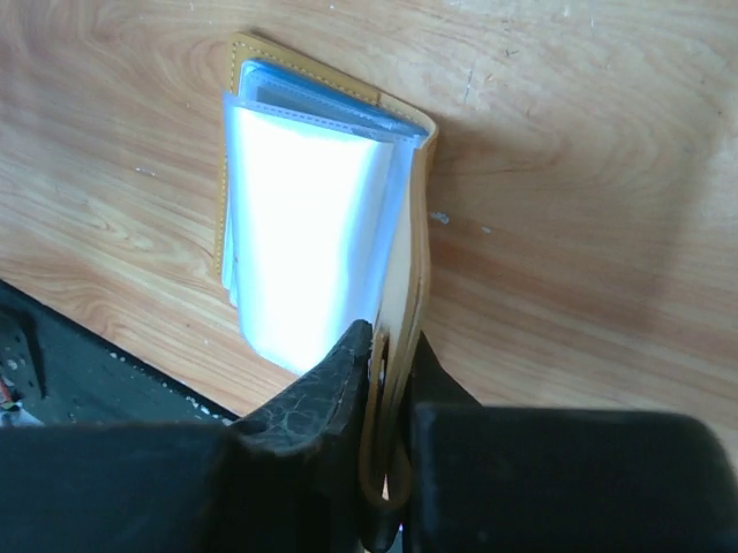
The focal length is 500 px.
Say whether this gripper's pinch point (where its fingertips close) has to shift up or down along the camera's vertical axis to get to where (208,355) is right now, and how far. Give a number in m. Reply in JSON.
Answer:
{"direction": "down", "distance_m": 0.023}

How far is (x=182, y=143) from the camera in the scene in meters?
0.208

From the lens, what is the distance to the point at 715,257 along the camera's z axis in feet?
0.380

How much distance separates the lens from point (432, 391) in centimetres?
9.1

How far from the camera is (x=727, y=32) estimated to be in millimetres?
99

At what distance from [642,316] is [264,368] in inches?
6.46

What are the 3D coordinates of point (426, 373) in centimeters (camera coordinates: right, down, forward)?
(1.2, 2.0, 10.0)

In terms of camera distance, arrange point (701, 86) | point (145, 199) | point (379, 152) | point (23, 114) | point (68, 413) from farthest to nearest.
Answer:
1. point (68, 413)
2. point (23, 114)
3. point (145, 199)
4. point (379, 152)
5. point (701, 86)

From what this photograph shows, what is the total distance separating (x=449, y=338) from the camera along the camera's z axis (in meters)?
0.170

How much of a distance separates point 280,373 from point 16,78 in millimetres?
198

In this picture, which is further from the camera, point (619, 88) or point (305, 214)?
point (305, 214)

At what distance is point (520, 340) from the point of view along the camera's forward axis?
0.155 meters

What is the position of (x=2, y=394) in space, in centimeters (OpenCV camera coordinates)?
(-29.2, 9.5, 41.8)

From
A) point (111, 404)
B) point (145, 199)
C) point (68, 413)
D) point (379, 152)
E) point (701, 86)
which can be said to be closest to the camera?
point (701, 86)

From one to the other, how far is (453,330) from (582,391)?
0.045m

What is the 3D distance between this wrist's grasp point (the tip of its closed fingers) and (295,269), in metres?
0.038

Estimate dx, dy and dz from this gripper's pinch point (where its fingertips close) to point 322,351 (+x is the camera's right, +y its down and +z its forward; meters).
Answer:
(-0.022, 0.009, 0.026)

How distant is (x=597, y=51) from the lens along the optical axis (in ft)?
0.375

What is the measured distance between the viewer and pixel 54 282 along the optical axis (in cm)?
31.9

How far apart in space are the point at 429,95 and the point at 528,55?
3.0 cm

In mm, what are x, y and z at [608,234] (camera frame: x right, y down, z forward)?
(65, -11, 128)

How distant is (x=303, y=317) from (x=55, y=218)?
0.644 feet

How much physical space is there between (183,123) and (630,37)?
0.537ft

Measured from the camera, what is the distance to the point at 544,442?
0.105 feet

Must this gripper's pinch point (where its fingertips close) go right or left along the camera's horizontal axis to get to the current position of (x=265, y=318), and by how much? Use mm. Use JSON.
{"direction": "left", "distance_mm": 42}

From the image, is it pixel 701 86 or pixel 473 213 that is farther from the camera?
pixel 473 213

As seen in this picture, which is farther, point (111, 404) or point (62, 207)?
point (111, 404)
